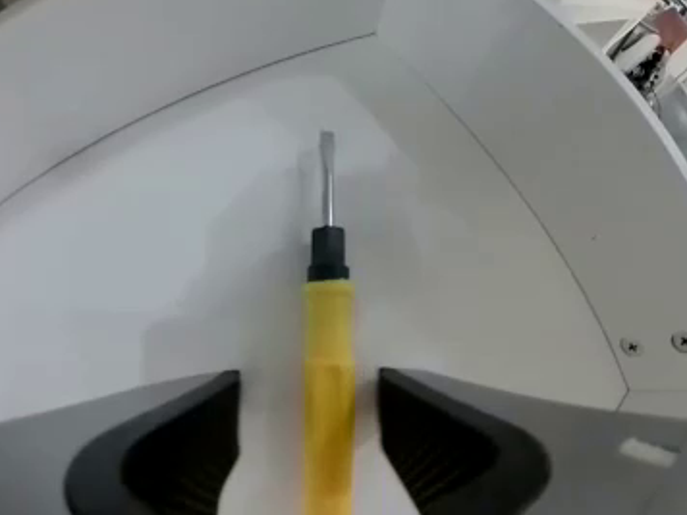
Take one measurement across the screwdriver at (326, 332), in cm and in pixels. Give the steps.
Physical size ~ 1.9 cm
Endpoints: (303, 332), (352, 332)
Apparent size = 352 - 303 = 49 px
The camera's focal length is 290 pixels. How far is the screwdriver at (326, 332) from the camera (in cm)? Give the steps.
Depth = focal length * physical size / apparent size = 290 * 1.9 / 49 = 11.2 cm
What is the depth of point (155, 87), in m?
0.129
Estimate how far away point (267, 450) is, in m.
0.100
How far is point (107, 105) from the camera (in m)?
0.120
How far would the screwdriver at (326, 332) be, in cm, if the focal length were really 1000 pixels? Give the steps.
Depth = focal length * physical size / apparent size = 1000 * 1.9 / 49 = 38.8 cm
